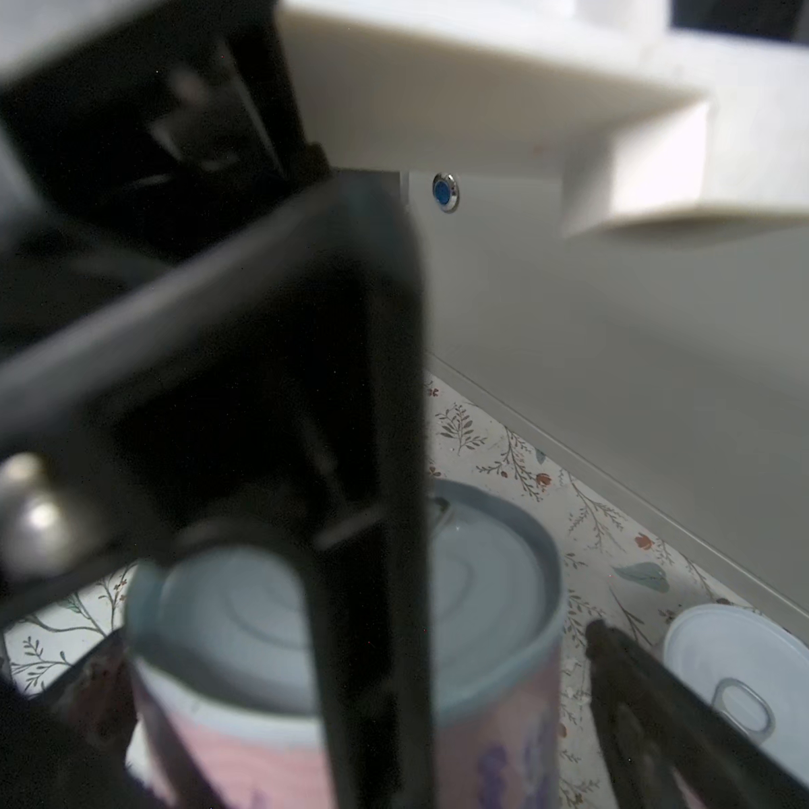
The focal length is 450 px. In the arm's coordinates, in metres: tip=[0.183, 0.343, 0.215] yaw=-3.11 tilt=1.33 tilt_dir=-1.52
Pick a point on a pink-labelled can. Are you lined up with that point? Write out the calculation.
Pink-labelled can: at (250, 745)
Where the gripper would land if lowered vertically: below the image
Offset right in the image ≈ -0.009 m
Offset up in the image ≈ -0.026 m (measured parallel to the ground, though from here the point appears above the landing spot)
Image right, in the arm's axes = (cos(yaw), sin(yaw)) = (cos(-3.11), sin(-3.11)) = (-1.000, -0.032)
Image up, in the arm's axes = (-sin(yaw), cos(yaw)) = (0.032, -1.000)
Move = offset right * image right + offset up * image up = -0.009 * (-1.000, -0.032) + (-0.026) * (0.032, -1.000) = (0.008, 0.026) m
Target = tip + move = (0.183, 0.343) + (0.008, 0.026) = (0.191, 0.369) m
Distance to move = sqrt(0.008^2 + 0.026^2) = 0.027 m
Lined up (within 0.02 m)? 0.027 >= 0.02, so no
